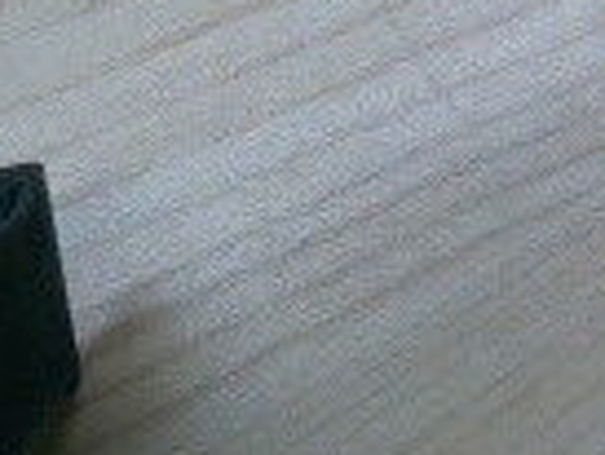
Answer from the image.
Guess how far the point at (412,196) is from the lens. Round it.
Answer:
0.10 meters
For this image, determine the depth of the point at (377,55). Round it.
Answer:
0.11 meters
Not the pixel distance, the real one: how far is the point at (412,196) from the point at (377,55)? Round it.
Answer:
0.02 meters
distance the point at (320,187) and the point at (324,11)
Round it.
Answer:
0.02 meters
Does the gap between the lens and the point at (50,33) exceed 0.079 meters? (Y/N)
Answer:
Y
